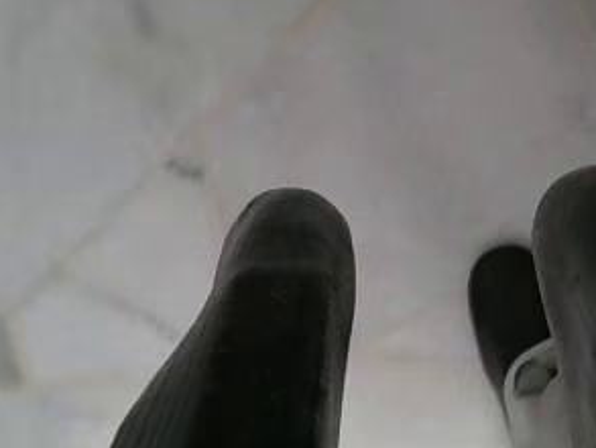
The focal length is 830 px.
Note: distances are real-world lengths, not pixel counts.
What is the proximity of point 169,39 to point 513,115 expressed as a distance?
11.09 inches

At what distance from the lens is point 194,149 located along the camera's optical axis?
0.678 metres

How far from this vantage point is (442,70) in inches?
24.85

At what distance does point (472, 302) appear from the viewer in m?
0.634

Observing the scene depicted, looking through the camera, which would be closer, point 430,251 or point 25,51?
point 430,251

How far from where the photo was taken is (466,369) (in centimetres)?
63.9

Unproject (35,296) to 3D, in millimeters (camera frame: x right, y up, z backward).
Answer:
(-214, -59, -713)

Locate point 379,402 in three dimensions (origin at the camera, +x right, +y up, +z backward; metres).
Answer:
(0.065, -0.140, -0.655)

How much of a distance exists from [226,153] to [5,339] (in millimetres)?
243

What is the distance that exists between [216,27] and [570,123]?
0.290 m

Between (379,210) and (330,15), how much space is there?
0.520 ft

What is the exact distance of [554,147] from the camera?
617 millimetres

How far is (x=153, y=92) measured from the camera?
2.241 ft

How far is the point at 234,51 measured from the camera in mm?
666

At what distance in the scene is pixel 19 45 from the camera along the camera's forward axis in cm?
70.6

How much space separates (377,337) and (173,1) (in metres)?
0.314

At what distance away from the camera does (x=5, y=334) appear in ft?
2.362

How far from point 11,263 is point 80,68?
0.172 m

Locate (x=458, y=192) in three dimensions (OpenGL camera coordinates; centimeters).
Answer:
(12.6, 2.5, -63.5)
